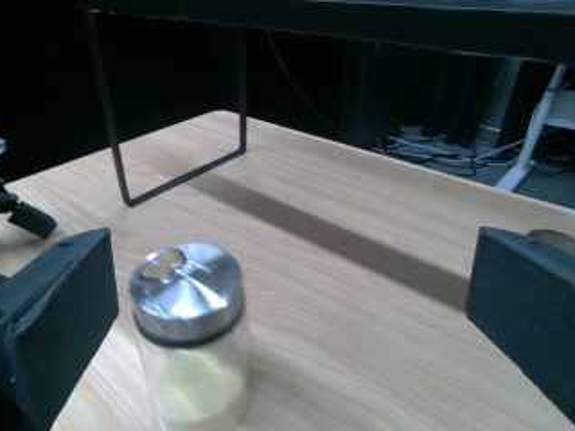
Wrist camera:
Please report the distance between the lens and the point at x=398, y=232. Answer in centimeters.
~35.4 cm
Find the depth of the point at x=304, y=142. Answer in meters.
~0.518 m
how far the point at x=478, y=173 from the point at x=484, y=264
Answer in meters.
~1.862 m
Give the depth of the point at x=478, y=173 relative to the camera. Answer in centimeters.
~176.9 cm
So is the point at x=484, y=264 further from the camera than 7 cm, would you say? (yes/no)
yes
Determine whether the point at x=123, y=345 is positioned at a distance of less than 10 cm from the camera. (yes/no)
no
